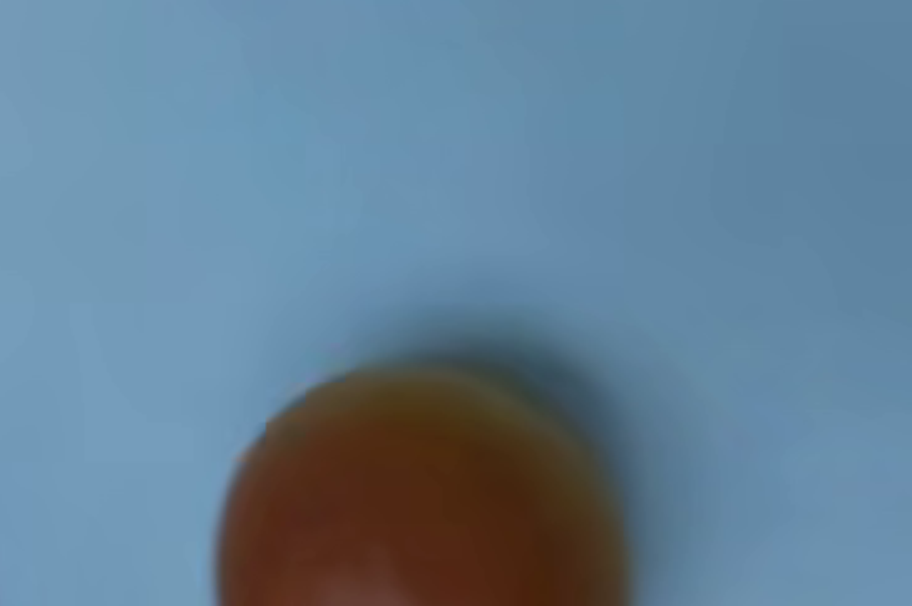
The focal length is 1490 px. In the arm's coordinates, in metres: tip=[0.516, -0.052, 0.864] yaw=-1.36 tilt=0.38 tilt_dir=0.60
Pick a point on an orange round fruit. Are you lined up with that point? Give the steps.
Orange round fruit: at (418, 475)
Going straight down, the gripper lands at: (612, 256)
Error right in the image ≈ -0.025 m
Error up in the image ≈ -0.024 m
Image right, in the arm's axes = (cos(yaw), sin(yaw)) = (cos(-1.36), sin(-1.36)) = (0.209, -0.978)
Image up, in the arm's axes = (-sin(yaw), cos(yaw)) = (0.978, 0.209)
Move = error right × image right + error up × image up = -0.025 × (0.209, -0.978) + (-0.024) × (0.978, 0.209) = (-0.029, 0.019) m
Target = tip + move = (0.516, -0.052) + (-0.029, 0.019) = (0.487, -0.033) m
Length of the move = √((-0.029)² + 0.019²) = 0.035 m
Lined up (within 0.02 m)? 0.035 ≥ 0.02, so no
